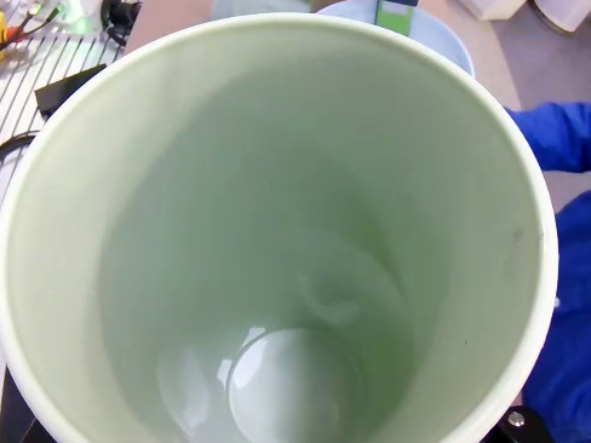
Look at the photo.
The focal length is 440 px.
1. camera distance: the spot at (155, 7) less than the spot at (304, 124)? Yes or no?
no
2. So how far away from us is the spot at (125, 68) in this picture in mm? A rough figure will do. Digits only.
93
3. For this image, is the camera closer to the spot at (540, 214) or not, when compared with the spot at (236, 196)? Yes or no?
yes
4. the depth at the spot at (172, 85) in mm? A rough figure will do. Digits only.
102
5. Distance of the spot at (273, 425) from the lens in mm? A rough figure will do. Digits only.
157
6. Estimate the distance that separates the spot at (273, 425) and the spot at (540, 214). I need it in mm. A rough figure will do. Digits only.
129
